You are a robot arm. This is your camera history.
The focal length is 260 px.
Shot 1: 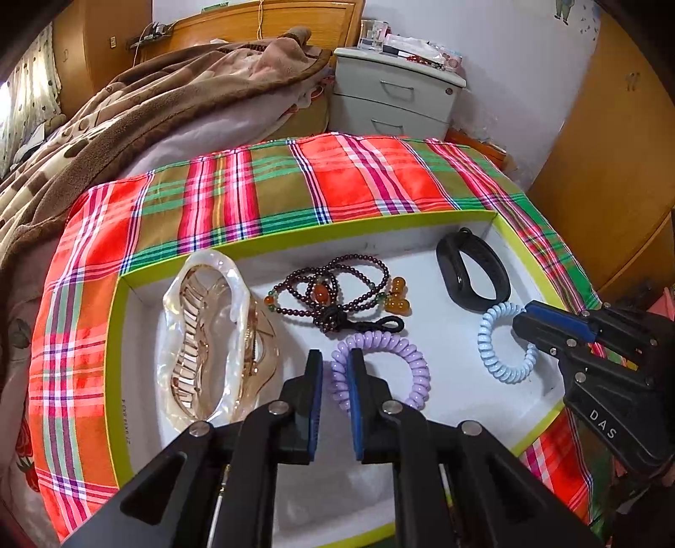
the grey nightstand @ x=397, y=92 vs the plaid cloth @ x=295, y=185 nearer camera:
the plaid cloth
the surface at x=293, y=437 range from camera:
6.8 centimeters
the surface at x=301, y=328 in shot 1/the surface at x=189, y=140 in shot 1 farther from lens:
the surface at x=189, y=140 in shot 1
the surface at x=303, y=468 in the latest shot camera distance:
10.2 centimeters
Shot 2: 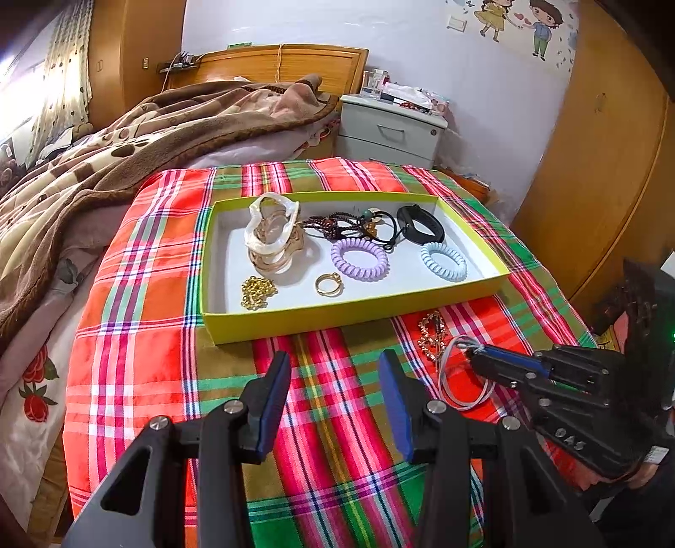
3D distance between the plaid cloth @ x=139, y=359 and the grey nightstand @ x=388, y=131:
98.3 centimeters
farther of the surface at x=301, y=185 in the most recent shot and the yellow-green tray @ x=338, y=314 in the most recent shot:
the surface at x=301, y=185 in the most recent shot
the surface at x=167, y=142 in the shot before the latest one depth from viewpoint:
31.0 centimeters
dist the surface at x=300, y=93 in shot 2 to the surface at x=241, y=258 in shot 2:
85.8 centimeters
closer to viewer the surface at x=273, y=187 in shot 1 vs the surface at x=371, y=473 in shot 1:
the surface at x=371, y=473 in shot 1
